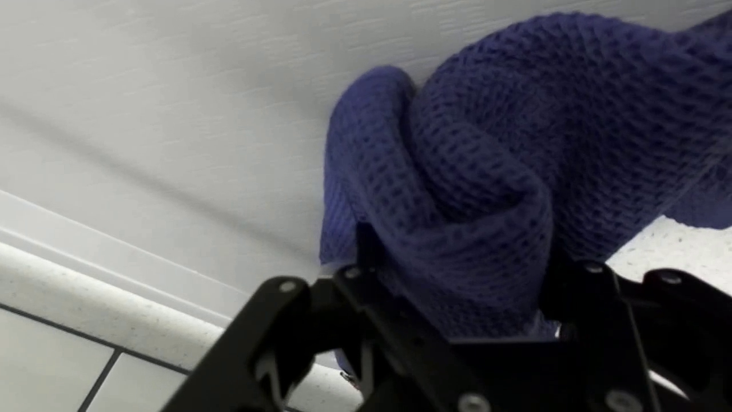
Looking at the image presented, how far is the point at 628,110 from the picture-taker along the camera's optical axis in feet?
0.414

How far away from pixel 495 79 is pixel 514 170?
0.116 feet

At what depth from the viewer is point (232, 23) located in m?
0.148

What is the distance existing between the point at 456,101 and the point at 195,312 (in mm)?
199

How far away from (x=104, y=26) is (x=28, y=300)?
23.0 cm

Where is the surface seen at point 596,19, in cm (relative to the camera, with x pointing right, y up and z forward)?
(6.8, 5.4, 12.5)

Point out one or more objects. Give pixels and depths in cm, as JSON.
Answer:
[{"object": "navy-purple waffle-weave towel", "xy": [577, 114], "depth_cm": 13.6}]

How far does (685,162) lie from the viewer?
12.7 centimetres

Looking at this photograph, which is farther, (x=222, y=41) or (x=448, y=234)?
(x=222, y=41)

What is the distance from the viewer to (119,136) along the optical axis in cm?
18.5

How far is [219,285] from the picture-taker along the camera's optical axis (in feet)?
0.811

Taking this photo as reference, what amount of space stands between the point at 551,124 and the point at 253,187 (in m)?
0.130

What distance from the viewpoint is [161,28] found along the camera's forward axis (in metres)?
0.152

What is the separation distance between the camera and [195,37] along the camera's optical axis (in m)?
0.153

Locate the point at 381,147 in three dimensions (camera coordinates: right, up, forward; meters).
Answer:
(0.004, 0.016, 0.125)

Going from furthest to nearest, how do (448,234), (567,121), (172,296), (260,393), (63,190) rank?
(172,296) → (63,190) → (567,121) → (448,234) → (260,393)

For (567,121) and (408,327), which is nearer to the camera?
(408,327)

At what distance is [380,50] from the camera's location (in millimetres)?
149
